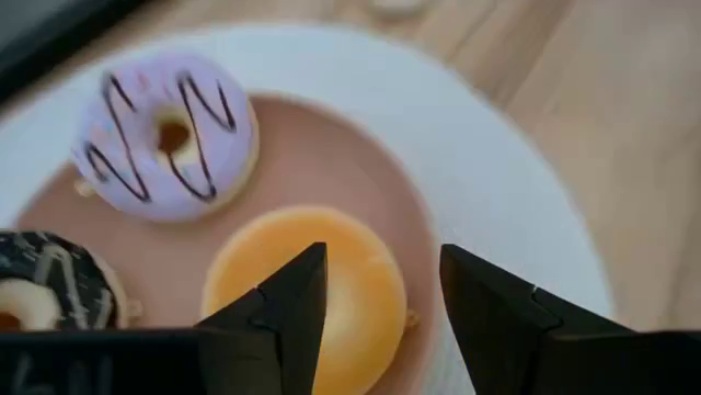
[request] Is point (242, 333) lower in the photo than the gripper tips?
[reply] Yep.
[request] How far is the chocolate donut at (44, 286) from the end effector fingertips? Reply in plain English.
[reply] Measured from the fingertips, the chocolate donut at (44, 286) is 14 centimeters away.
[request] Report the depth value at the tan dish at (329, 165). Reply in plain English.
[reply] The tan dish at (329, 165) is at a depth of 19 centimeters.
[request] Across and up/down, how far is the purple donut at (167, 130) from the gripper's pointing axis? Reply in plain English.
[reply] The alignment correction needed for the purple donut at (167, 130) in the gripper's own frame is 10 centimeters to the left and 3 centimeters up.
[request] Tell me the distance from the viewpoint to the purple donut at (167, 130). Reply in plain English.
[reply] The picture puts the purple donut at (167, 130) at a depth of 17 centimeters.
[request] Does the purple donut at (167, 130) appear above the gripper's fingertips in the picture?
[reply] Yep.
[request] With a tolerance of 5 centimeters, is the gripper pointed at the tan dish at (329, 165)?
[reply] Yep
